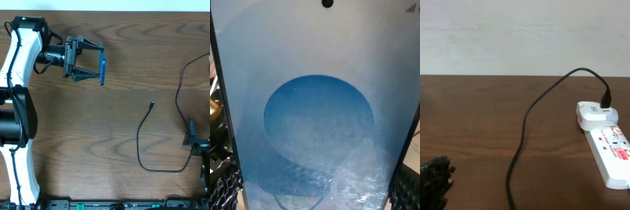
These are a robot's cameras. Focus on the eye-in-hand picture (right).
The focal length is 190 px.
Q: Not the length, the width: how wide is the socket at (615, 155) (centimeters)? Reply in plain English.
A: Best guess: 6.3 cm.
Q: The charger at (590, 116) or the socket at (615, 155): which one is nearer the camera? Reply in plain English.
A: The socket is closer.
